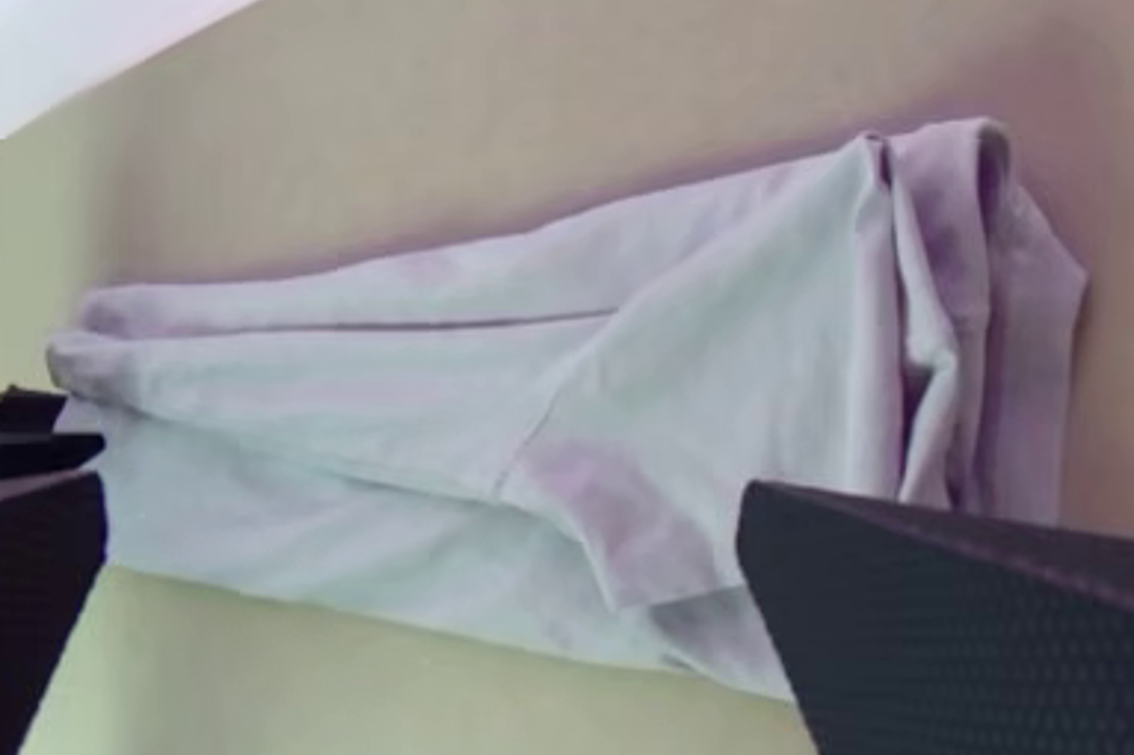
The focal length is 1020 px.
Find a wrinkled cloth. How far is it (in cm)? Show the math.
Location: (445, 439)
Opposite edges: (548, 227), (636, 665)
Size in the image = √((636 − 548)² + (665 − 227)²) = 447 px
True size ≈ 18.6 cm
Distance = focal length × true size ÷ size in the image = 1020 × 18.6 ÷ 447 = 42.4 cm
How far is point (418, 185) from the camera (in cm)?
50.7
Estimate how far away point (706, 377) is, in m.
0.363
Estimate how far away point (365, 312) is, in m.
0.501
